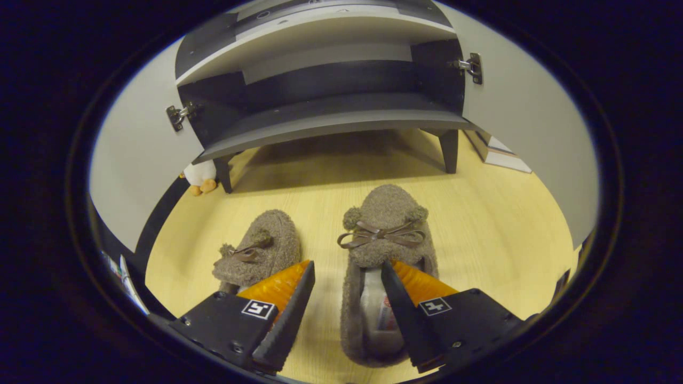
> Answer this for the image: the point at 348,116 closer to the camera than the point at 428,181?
Yep
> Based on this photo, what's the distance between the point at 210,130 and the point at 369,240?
37.3 centimetres
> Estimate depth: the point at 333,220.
24.7 centimetres
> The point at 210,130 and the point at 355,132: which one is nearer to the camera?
The point at 210,130
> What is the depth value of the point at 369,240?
14.9 centimetres
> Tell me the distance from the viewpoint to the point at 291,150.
41.9 centimetres
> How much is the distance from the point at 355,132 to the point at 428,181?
26.1 centimetres
